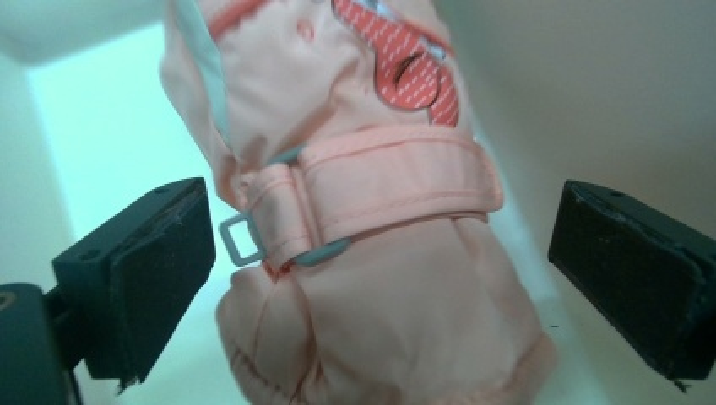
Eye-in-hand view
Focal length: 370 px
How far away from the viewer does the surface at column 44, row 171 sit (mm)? Approximately 181 mm
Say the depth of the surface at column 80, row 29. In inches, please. Approximately 7.6 in
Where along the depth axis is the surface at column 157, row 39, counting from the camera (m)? Approximately 0.195 m
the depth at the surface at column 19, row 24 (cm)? Approximately 18.5 cm
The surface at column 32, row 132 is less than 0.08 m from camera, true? No
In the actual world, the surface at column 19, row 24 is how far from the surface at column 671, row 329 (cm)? Approximately 28.1 cm
